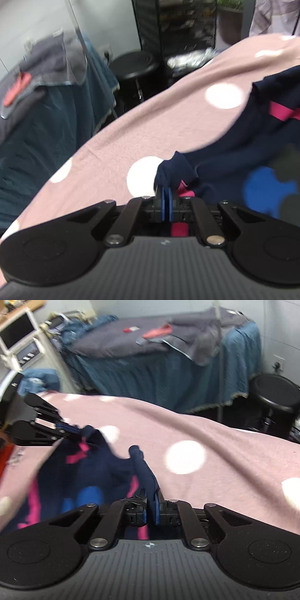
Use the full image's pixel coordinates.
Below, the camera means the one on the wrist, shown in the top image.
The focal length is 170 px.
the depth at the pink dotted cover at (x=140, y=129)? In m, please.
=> 0.251 meters
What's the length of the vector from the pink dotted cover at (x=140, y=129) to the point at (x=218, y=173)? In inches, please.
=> 5.1 inches
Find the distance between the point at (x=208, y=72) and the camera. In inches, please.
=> 10.4 inches
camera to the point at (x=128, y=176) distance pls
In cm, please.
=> 21.5 centimeters
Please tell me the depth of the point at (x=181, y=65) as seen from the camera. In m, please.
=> 0.754 meters
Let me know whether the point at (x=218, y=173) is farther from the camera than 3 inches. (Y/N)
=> Y
